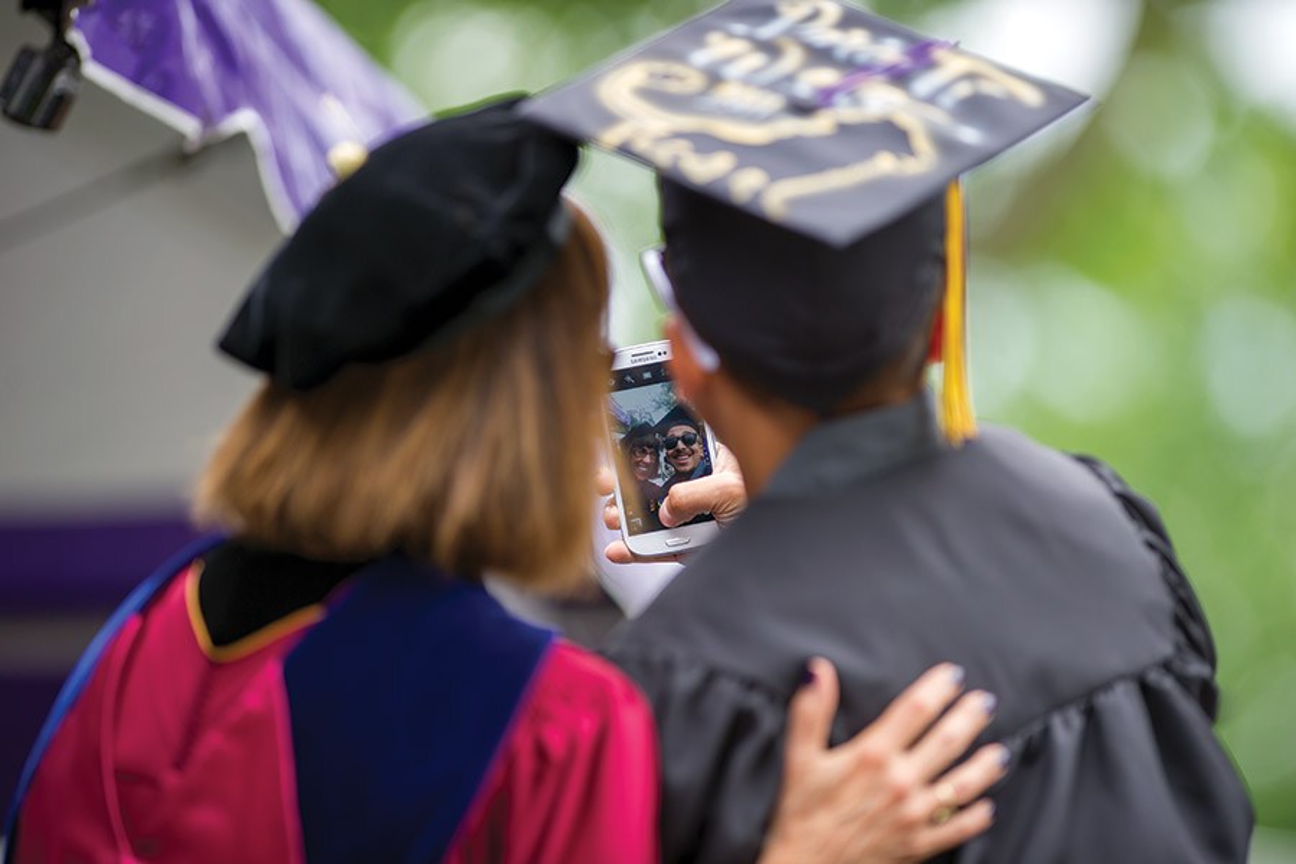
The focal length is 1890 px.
Tell me how wide the white smartphone is. (in metres)
Answer:
0.07 m
What's the span of the white smartphone along its longest direction (metres)?
Answer:
0.15 m
Tell me the distance from the viewpoint to the white smartphone. (in metres)
Answer:
1.32 m
